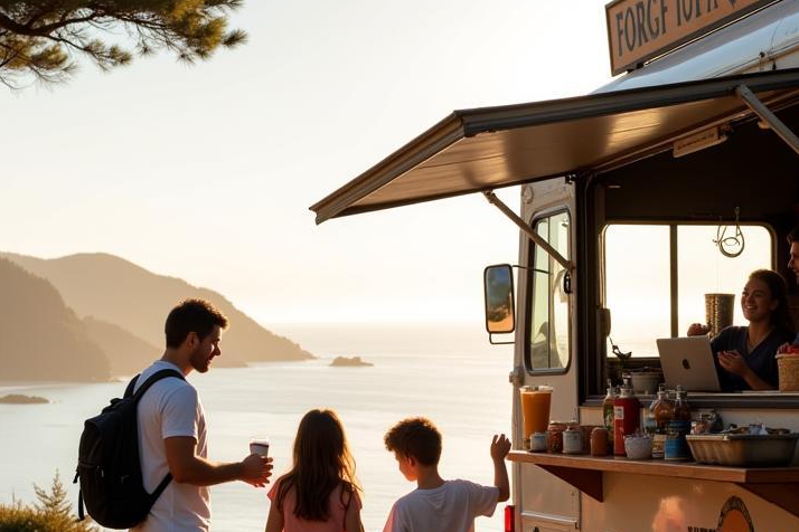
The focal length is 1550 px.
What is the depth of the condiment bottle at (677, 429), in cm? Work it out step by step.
Edges: (678, 389), (676, 461)
Real size ≈ 27.4 cm
Size in pixels = √((678 - 676)² + (461 - 389)²) = 72 px
Depth = focal length × real size / size in pixels = 1550 × 27.4 / 72 = 589.9 cm
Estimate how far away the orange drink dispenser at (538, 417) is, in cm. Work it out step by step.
Edges: (528, 386), (528, 447)
Real size ≈ 29.6 cm
Size in pixels = 447 - 386 = 61 px
Depth = focal length × real size / size in pixels = 1550 × 29.6 / 61 = 752.1 cm
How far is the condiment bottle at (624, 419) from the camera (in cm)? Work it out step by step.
Edges: (626, 381), (626, 455)
Real size ≈ 30.8 cm
Size in pixels = 455 - 381 = 74 px
Depth = focal length × real size / size in pixels = 1550 × 30.8 / 74 = 645.1 cm
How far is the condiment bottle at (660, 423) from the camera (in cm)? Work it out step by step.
Edges: (662, 388), (658, 457)
Real size ≈ 27.1 cm
Size in pixels = √((662 - 658)² + (457 - 388)²) = 69 px
Depth = focal length × real size / size in pixels = 1550 × 27.1 / 69 = 608.8 cm
